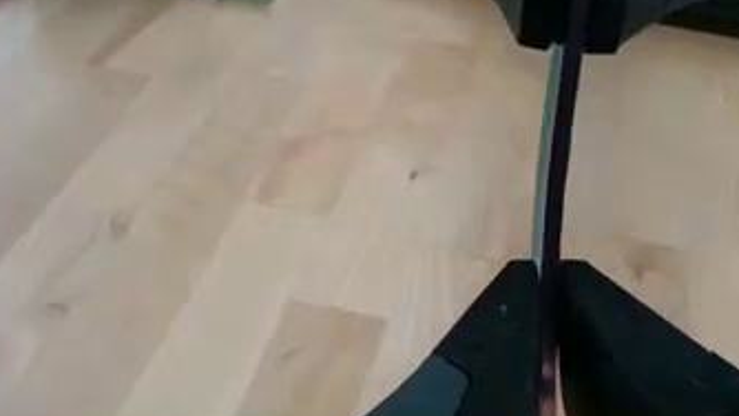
### Would the surface at (432, 260) be more than 200 millimeters from the camera in this shot? Write 1 for yes and 0 for no.
1

### The surface at (432, 260) is how far from the surface at (678, 111)?
193 millimeters

### Need depth of the surface at (335, 109) from the camera.
436 millimeters

### Depth check: which is nearer the camera, the surface at (678, 111) or the surface at (105, 266)?
the surface at (105, 266)

### Looking at this photo, what's the depth of the surface at (118, 169)?
411 millimeters

### What's the depth of the surface at (302, 209) in this frame?
386 millimeters

### Has the surface at (698, 401) got more than 90 millimeters of space between it and the camera? Write 1 for yes and 0 for no.
0

